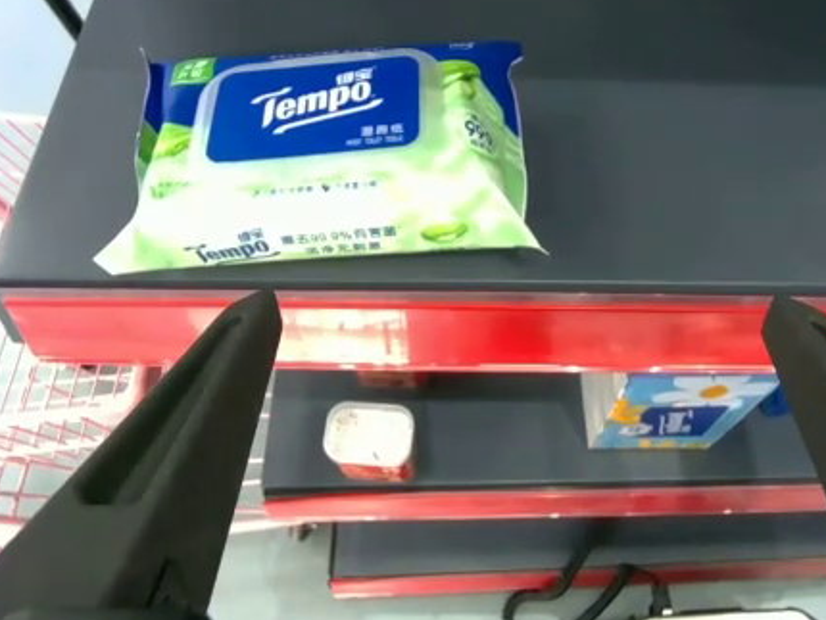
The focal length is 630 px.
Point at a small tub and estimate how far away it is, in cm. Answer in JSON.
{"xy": [369, 434], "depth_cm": 66.8}
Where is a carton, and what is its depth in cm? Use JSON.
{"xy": [663, 404], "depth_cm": 61.3}
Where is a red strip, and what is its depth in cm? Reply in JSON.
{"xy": [500, 333], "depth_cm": 32.4}
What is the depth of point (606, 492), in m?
0.733
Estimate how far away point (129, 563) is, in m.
0.070
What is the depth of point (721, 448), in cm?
74.6
